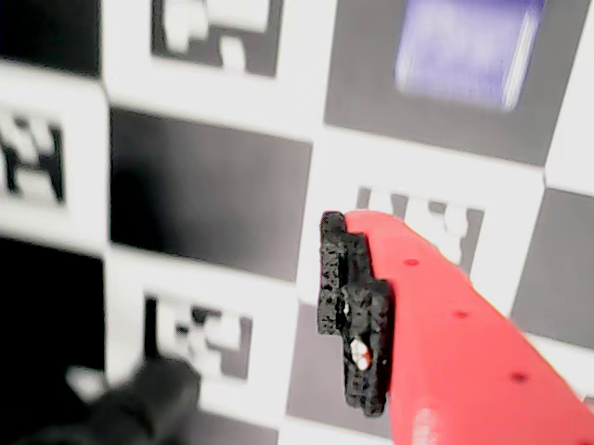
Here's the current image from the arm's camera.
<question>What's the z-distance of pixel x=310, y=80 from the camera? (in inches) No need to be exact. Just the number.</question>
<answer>5</answer>
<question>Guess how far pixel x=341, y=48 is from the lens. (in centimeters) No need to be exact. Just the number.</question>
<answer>13</answer>
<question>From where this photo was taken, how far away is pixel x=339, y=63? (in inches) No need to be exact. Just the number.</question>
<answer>5</answer>
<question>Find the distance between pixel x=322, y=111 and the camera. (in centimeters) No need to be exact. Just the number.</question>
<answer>13</answer>
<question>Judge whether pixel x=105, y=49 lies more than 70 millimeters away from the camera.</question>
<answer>Yes</answer>
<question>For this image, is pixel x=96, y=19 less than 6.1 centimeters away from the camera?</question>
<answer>No</answer>
